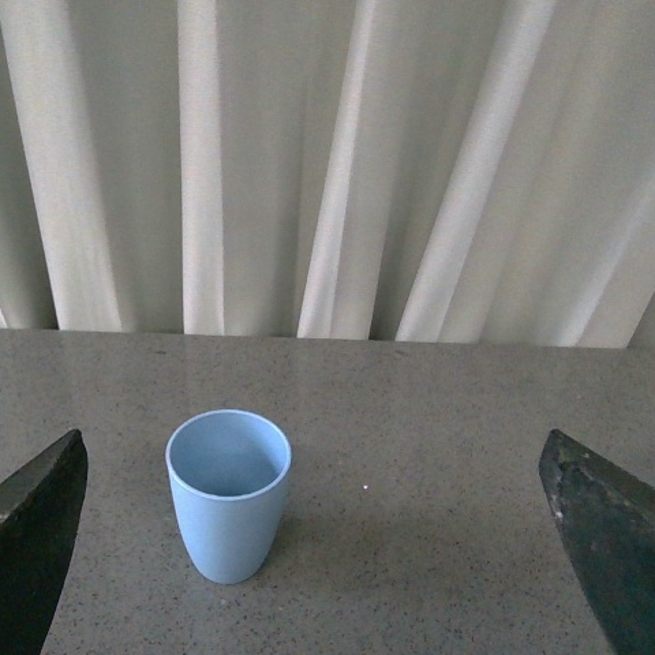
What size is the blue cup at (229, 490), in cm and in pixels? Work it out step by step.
Actual span ≈ 11.8 cm
Edges: (229, 410), (229, 583)
Span in pixels = 583 − 410 = 173 px
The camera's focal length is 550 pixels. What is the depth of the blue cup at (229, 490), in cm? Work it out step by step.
Distance = focal length × actual span / span in pixels = 550 × 11.8 / 173 = 37.5 cm
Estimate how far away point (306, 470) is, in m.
0.471
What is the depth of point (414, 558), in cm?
39.7
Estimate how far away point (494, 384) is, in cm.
58.5
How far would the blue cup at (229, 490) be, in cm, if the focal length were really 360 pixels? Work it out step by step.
Distance = focal length × actual span / span in pixels = 360 × 11.8 / 173 = 24.6 cm
